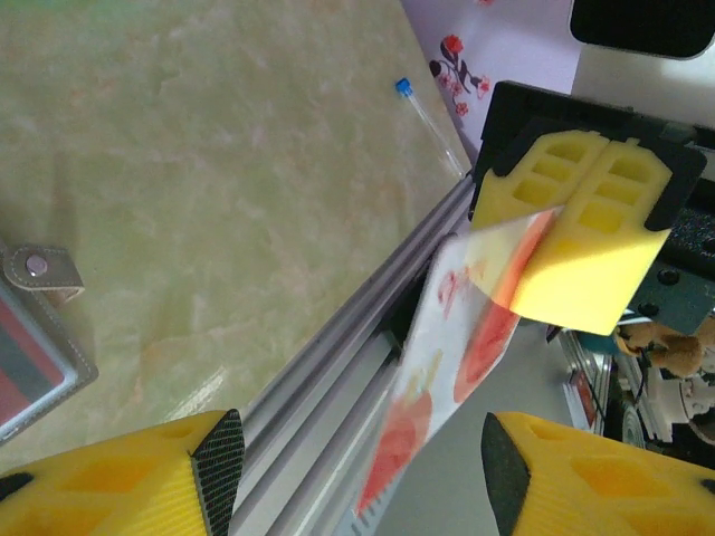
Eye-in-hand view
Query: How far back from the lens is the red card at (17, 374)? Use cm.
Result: 20.2 centimetres.
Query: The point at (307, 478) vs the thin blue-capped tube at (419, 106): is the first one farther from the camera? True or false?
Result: False.
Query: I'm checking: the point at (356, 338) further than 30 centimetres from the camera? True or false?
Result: True.
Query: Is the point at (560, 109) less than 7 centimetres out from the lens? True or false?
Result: False.
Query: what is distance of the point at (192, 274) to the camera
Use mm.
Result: 287 millimetres.
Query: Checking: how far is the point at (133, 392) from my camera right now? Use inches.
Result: 9.7 inches.
